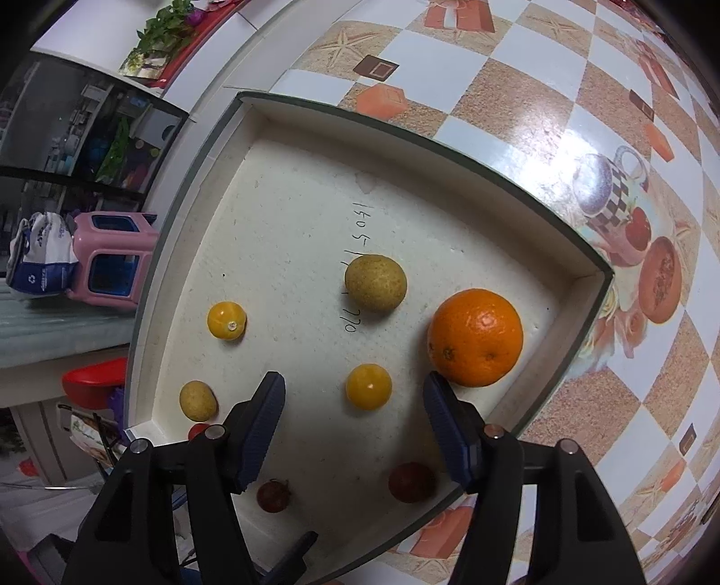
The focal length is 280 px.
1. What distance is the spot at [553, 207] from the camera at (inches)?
Approx. 4.2 inches.
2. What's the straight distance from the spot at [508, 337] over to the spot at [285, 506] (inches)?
Approx. 6.7 inches.
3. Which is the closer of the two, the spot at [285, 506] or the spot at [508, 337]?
The spot at [508, 337].
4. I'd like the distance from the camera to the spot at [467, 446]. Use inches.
Approx. 2.8 inches.
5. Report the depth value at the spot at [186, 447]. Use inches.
Approx. 2.8 inches.
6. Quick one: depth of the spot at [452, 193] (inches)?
Approx. 4.6 inches.
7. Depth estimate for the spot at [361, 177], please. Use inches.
Approx. 5.2 inches.
